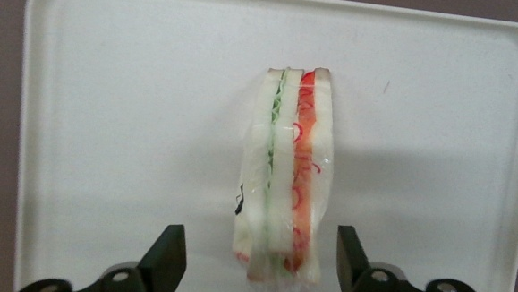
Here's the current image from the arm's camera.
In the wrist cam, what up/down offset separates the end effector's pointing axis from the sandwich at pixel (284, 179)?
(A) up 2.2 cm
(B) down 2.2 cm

A

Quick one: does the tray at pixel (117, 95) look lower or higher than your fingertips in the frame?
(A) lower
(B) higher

B

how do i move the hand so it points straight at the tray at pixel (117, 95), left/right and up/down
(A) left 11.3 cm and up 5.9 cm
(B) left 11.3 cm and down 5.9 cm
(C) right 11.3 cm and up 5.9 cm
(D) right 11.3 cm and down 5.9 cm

A

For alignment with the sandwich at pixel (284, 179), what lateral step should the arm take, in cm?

Right 1.0 cm.

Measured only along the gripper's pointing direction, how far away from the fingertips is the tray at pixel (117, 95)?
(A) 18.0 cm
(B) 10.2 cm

B

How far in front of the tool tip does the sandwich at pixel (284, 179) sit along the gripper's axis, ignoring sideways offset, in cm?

1.9 cm.

